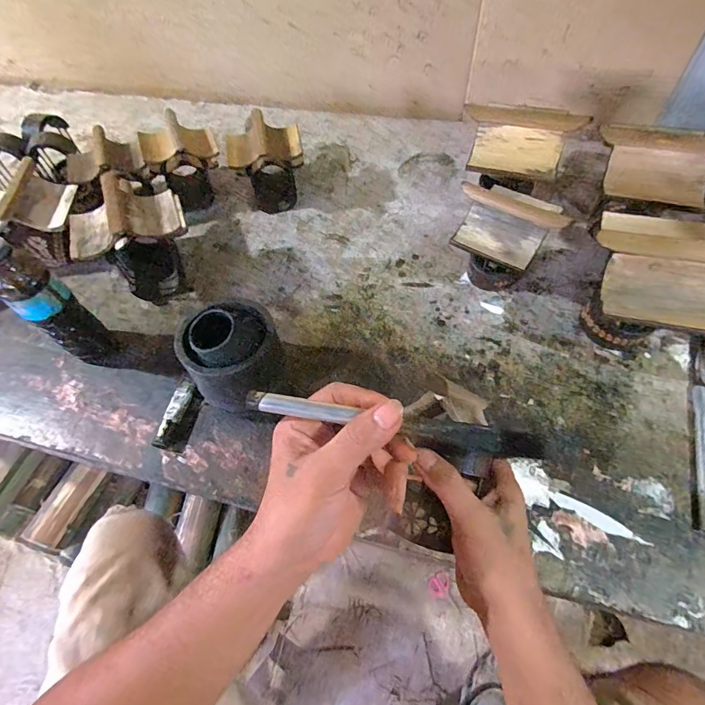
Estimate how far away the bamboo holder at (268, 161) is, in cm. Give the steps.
Edges: (260, 110), (260, 210)
True size ≈ 15.8 cm
Apparent size = 210 − 110 = 100 px
Focal length ≈ 410 px
Depth = focal length × true size ÷ apparent size = 410 × 15.8 ÷ 100 = 64.8 cm
